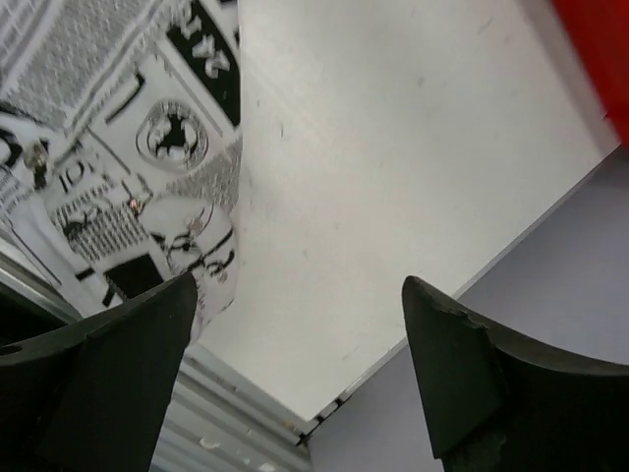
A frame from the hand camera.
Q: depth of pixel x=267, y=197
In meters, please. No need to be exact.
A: approx. 0.32 meters
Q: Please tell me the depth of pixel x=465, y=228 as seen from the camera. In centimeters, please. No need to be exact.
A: approx. 38 centimeters
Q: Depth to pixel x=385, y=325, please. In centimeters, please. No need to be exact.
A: approx. 40 centimeters
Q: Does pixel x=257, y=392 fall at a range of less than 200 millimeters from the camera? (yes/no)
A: no
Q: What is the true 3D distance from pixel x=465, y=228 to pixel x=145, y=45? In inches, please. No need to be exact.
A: approx. 12 inches
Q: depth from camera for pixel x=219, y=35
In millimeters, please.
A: approx. 268 millimeters
